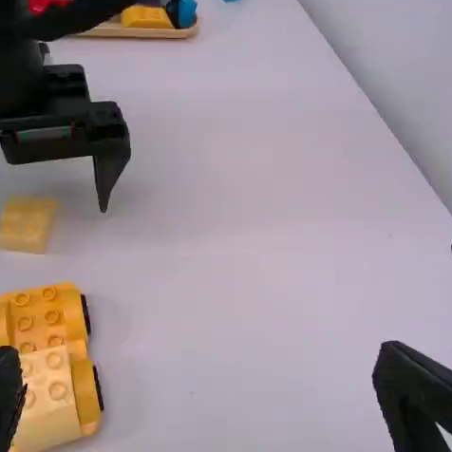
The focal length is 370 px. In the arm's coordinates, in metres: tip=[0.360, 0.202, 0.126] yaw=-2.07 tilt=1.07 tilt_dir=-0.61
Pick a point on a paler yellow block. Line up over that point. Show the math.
Paler yellow block: at (24, 226)
Spot straight below the gripper: (150, 435)
Error right in the picture: about -0.101 m
Error up in the picture: about 0.129 m
Picture right, in the arm's axes = (cos(yaw), sin(yaw)) = (cos(-2.07), sin(-2.07)) = (-0.479, -0.878)
Picture up, in the arm's axes = (-sin(yaw), cos(yaw)) = (0.878, -0.479)
Move = error right * picture right + error up * picture up = -0.101 * (-0.479, -0.878) + 0.129 * (0.878, -0.479) = (0.162, 0.027) m
New position = tip + move = (0.360, 0.202) + (0.162, 0.027) = (0.522, 0.229) m
Length of the move = sqrt(0.162^2 + 0.027^2) = 0.164 m
Lined up to begin with (within 0.02 m)? 0.164 >= 0.02, so no
